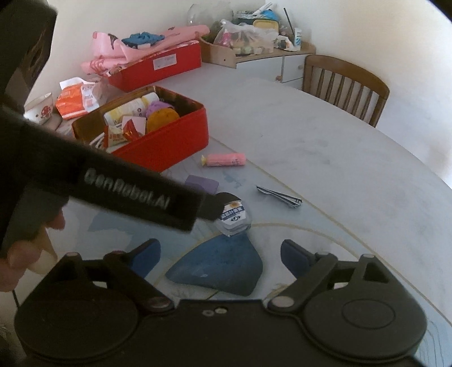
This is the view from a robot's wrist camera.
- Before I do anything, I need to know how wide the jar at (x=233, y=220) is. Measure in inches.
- roughly 1.4 in
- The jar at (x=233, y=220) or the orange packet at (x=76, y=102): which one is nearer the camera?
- the jar
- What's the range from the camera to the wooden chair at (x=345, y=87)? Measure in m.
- roughly 0.808 m
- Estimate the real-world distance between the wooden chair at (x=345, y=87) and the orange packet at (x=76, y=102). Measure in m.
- roughly 1.096 m
